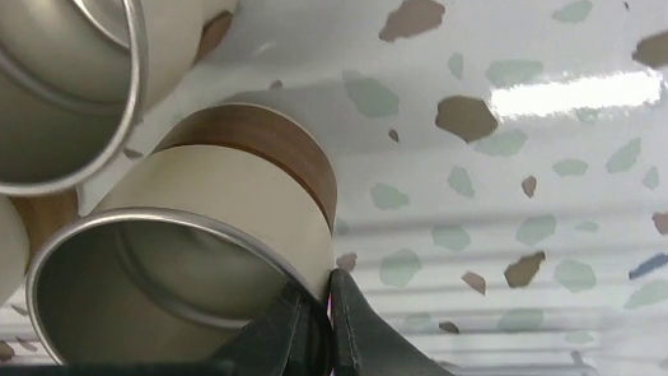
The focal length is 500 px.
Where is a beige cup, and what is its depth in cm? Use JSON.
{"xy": [222, 218], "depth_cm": 11.3}
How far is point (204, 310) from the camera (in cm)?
17.1
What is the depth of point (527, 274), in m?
0.20
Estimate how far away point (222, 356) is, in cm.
8.6
